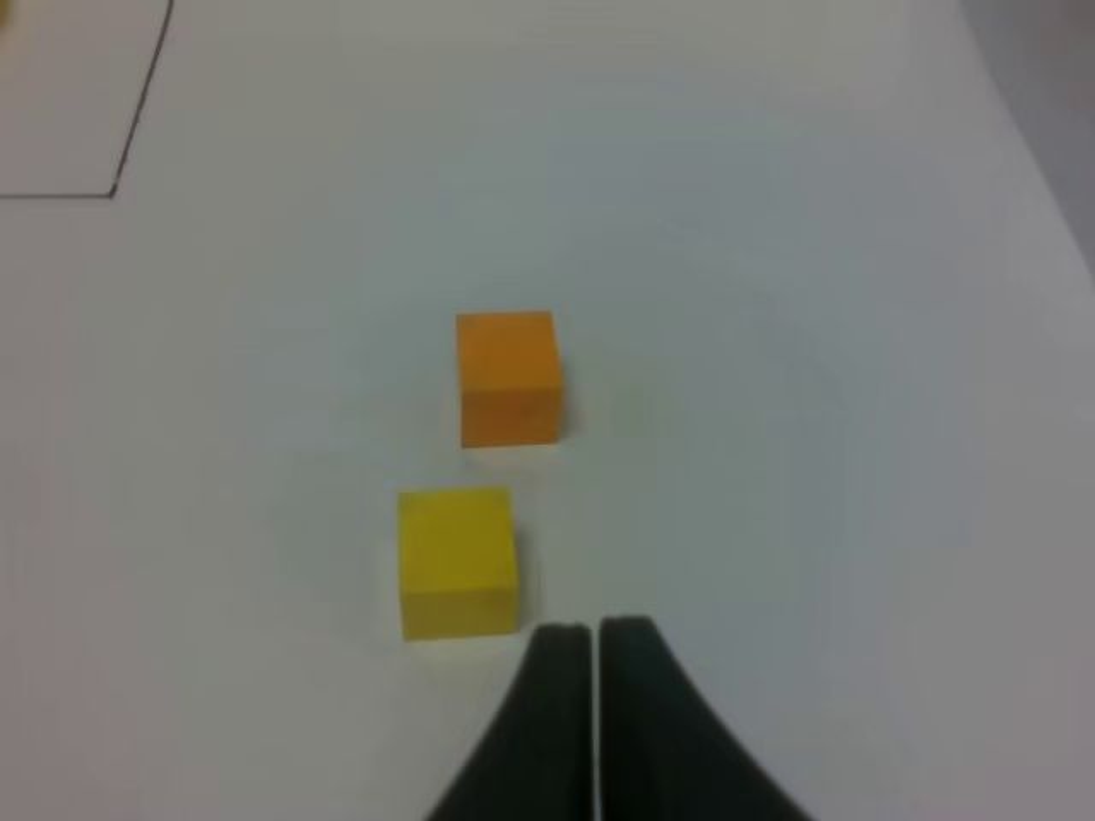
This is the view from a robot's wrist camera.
<question>How big is the orange cube @ (509, 375) along its longest side (centimeters)? Number only.</question>
<answer>5.7</answer>
<question>How wide is the yellow cube @ (455, 561), so I know how far to open the claw (centimeters)? Number only.</question>
<answer>4.0</answer>
<question>Tell me how wide the orange cube @ (509, 375) is. Measure in centimeters. Number only.</question>
<answer>4.1</answer>
